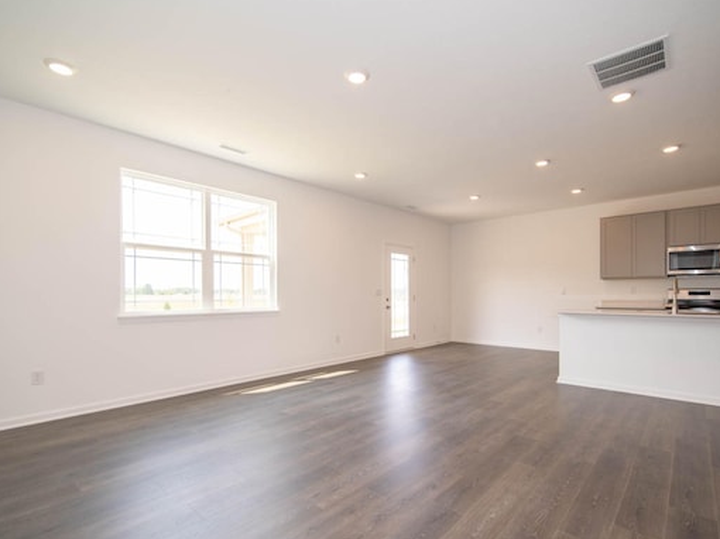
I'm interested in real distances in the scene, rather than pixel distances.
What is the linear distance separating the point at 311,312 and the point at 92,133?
3.31 m

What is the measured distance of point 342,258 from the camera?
6.21 m

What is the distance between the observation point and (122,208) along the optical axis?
4010 mm

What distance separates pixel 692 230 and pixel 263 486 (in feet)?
22.5

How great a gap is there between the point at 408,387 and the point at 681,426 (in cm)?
265

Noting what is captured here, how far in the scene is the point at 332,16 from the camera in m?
2.30

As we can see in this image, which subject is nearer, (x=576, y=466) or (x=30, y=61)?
(x=576, y=466)

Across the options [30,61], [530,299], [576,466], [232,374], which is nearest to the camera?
[576,466]

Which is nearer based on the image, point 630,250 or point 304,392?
point 304,392

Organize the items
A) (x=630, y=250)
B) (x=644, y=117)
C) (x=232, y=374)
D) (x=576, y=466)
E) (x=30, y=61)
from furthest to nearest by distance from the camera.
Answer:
(x=630, y=250)
(x=232, y=374)
(x=644, y=117)
(x=30, y=61)
(x=576, y=466)

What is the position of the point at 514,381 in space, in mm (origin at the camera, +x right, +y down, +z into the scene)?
(2054, 1496, 4637)

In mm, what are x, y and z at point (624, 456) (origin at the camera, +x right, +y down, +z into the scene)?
(1933, 1367, 2476)

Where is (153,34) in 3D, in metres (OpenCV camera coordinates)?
(-1.31, -1.49, 2.52)

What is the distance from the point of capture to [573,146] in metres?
4.08

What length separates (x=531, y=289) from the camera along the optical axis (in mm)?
7427

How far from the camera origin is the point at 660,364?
12.9 ft

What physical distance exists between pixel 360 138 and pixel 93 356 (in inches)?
137

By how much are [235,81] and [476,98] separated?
1960 mm

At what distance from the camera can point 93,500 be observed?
2.11 m

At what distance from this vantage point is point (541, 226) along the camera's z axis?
7390 millimetres

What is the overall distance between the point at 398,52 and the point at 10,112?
342cm

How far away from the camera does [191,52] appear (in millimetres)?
2688

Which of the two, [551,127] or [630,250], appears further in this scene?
[630,250]
